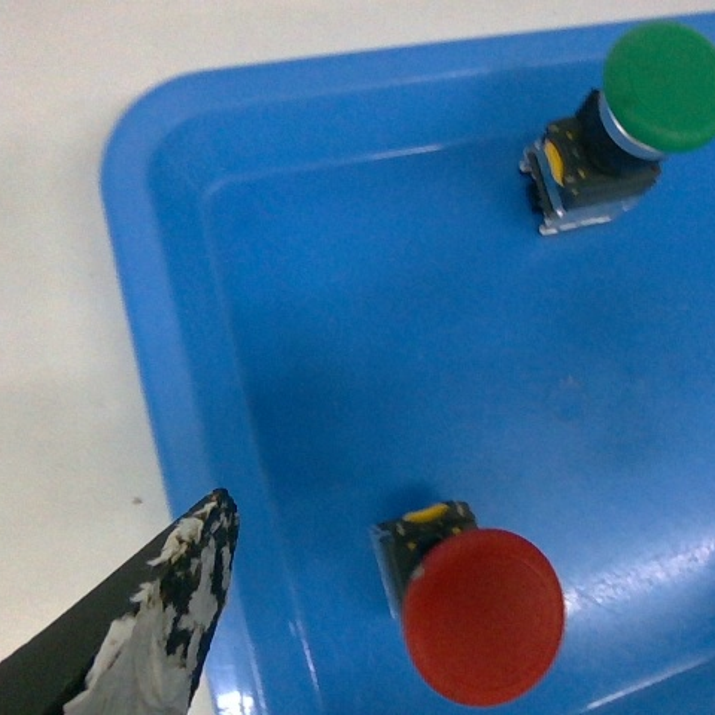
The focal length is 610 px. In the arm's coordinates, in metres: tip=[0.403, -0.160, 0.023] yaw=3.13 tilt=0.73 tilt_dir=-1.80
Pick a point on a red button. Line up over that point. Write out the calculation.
Red button: at (483, 614)
Spot straight below the gripper: (405, 493)
Error right in the image ~ 0.008 m
Error up in the image ~ -0.026 m
Image right, in the arm's axes = (cos(yaw), sin(yaw)) = (cos(3.13), sin(3.13)) = (-1.000, 0.012)
Image up, in the arm's axes = (-sin(yaw), cos(yaw)) = (-0.012, -1.000)
Move = error right * image right + error up * image up = 0.008 * (-1.000, 0.012) + (-0.026) * (-0.012, -1.000) = (-0.008, 0.026) m
New position = tip + move = (0.403, -0.160) + (-0.008, 0.026) = (0.395, -0.134) m
Distance to move = sqrt((-0.008)**2 + 0.026**2) = 0.027 m
Lined up before moving (within 0.02 m)? 0.027 >= 0.02, so no
